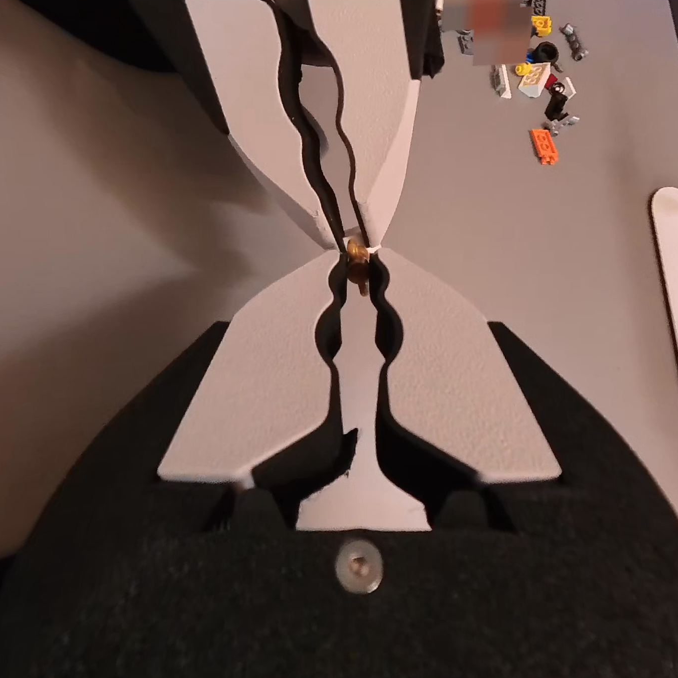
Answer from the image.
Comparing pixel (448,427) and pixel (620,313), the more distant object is pixel (620,313).
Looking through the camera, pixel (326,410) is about 7.7 cm away.
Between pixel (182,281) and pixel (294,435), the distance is 16.9 cm.
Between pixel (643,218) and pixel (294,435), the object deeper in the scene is pixel (643,218).
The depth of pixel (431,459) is 6.9 cm.
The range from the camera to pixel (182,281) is 21.6 cm.
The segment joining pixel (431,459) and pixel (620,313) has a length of 29.4 cm.
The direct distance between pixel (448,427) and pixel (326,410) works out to 2.2 cm.
